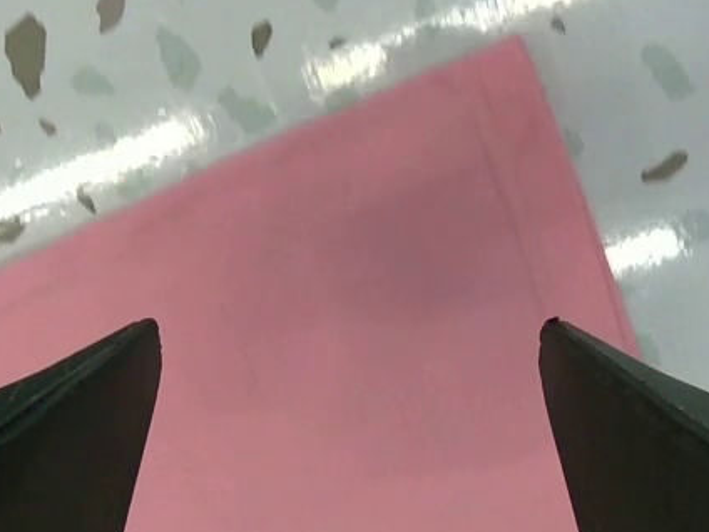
> How far ahead of the fingertips, in the direction they point, is the pink fabric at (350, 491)? In centimetres, please.
approximately 0.6 centimetres
